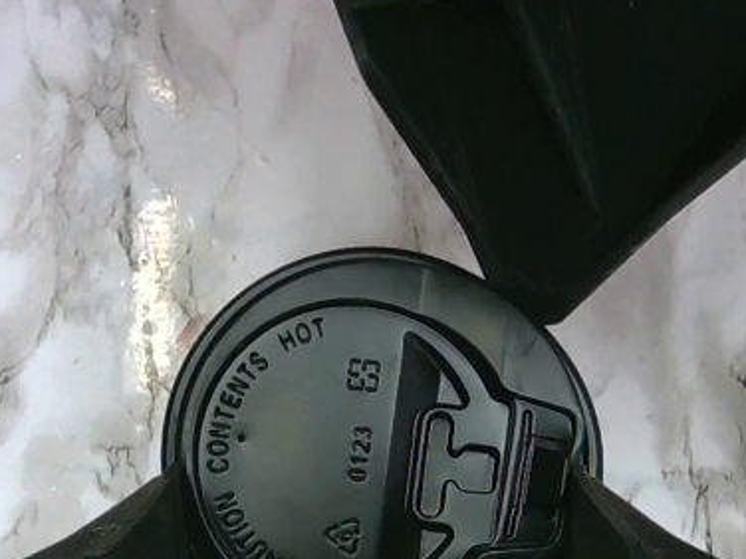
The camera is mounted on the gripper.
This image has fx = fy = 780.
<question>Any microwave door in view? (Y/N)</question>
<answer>N</answer>
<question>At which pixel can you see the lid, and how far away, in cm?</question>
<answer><368, 460>, 15 centimetres</answer>
